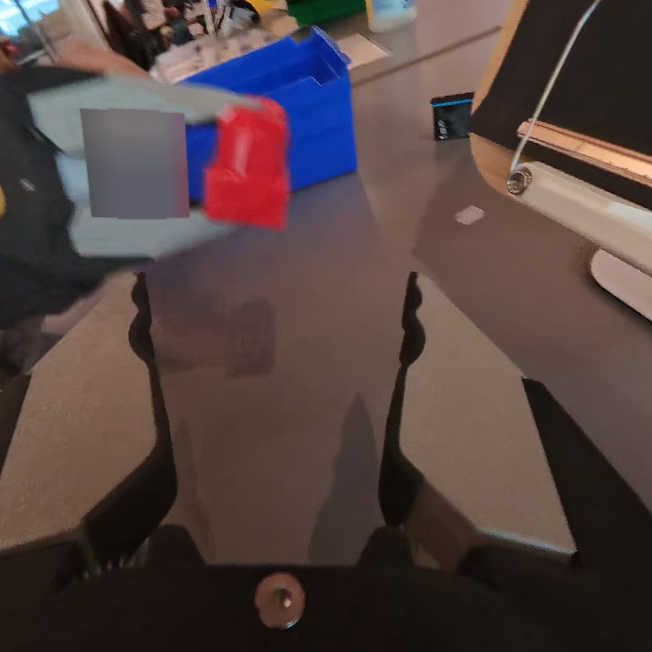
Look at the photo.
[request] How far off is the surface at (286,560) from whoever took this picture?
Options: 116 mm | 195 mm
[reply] 195 mm
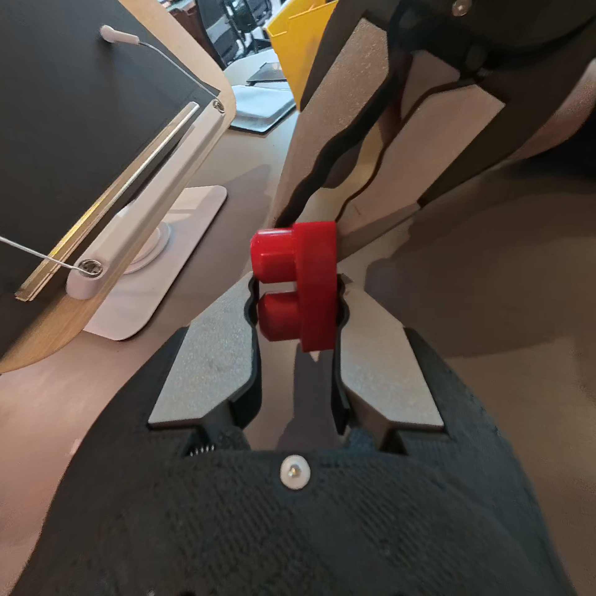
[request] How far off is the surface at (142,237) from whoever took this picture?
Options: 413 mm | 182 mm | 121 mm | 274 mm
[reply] 182 mm
